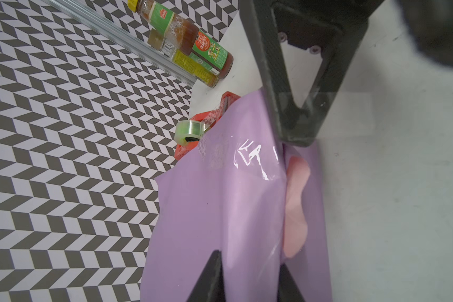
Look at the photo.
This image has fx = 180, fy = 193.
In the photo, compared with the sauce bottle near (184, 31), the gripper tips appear lower.
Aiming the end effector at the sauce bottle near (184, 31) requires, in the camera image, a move up.
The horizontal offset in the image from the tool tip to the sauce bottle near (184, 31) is 95 mm to the left.
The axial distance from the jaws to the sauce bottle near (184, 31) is 344 mm.
